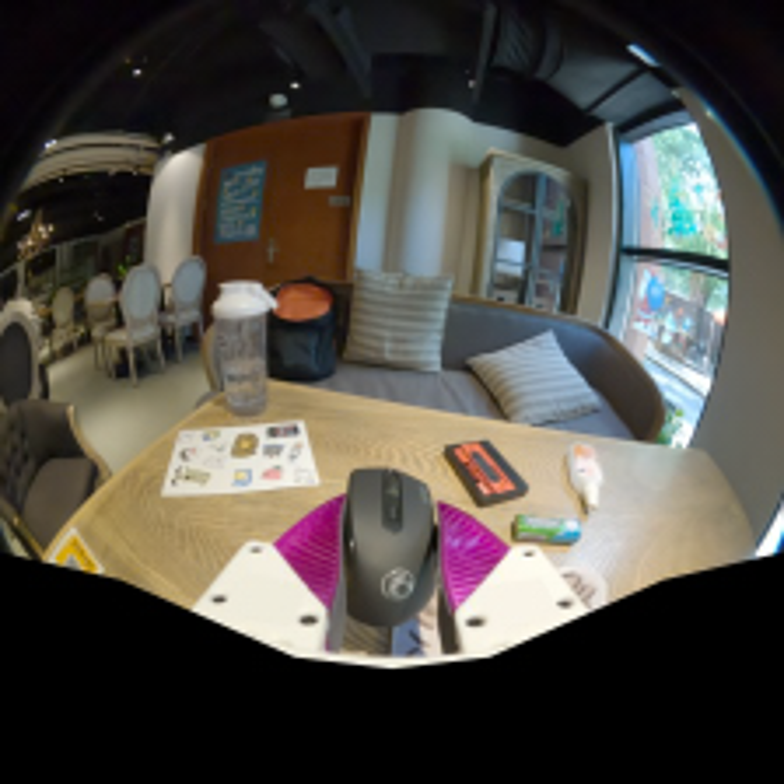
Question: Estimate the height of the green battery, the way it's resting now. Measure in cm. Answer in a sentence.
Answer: Its top is 2.2 cm up.

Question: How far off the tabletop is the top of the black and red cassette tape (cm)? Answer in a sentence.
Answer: Its top is 1.7 cm up.

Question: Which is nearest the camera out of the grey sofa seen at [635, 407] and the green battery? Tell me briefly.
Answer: Going with the green battery.

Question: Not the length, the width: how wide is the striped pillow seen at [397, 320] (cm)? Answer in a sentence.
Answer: My estimate is 39.9 cm.

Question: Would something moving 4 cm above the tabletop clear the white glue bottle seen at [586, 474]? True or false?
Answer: True

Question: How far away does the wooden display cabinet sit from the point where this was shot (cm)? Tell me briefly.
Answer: About 187.0 cm from the camera.

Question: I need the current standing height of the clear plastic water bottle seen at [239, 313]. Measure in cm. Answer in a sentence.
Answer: Its top is 21.7 cm up.

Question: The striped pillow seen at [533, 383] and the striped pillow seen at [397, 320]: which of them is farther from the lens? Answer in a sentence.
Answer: The farther one is the striped pillow seen at [397, 320].

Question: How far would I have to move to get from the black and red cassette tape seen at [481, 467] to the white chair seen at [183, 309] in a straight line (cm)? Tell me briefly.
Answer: Estimated: 319.3 cm.

